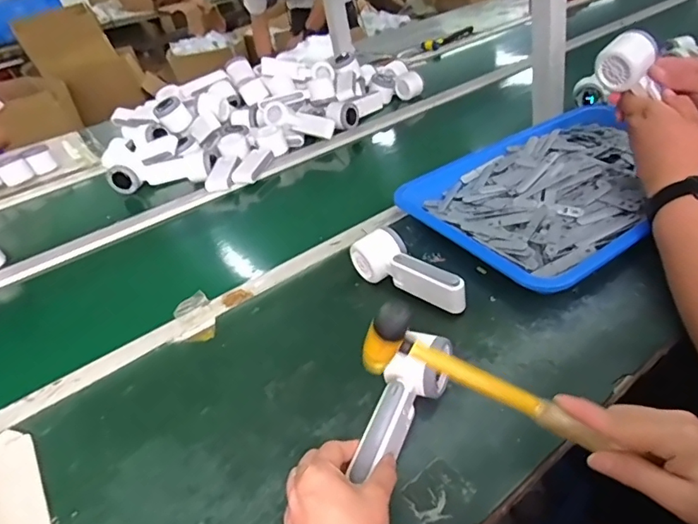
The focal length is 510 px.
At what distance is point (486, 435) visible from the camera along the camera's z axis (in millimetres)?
444

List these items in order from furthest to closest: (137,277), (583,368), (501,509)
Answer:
(137,277) > (583,368) > (501,509)

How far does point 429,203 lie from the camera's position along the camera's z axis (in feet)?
2.49

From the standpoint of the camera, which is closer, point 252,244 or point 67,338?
point 67,338

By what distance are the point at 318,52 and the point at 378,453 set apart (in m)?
1.38

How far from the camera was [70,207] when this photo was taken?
1.44 m

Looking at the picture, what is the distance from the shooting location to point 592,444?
32.6cm

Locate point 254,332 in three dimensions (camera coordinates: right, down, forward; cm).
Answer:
(-11.0, 8.5, 62.3)

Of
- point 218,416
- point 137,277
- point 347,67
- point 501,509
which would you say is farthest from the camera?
point 347,67

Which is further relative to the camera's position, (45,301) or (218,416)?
(45,301)

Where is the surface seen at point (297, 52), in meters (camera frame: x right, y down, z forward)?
(-0.157, -0.659, 1.642)

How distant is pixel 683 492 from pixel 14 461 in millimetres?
588

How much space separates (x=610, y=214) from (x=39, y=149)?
120.7 cm

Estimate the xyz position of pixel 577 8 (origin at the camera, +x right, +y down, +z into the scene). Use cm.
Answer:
(86.2, -95.7, 184.4)

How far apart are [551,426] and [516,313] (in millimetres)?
239

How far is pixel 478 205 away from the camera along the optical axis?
70.7cm

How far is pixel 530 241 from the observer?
609 mm

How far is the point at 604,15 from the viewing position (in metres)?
2.08

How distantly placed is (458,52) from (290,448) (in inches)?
54.60

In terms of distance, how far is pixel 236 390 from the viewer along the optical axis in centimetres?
56.5

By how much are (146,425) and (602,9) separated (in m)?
2.25

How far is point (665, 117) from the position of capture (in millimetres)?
541

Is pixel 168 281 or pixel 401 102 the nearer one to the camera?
pixel 168 281
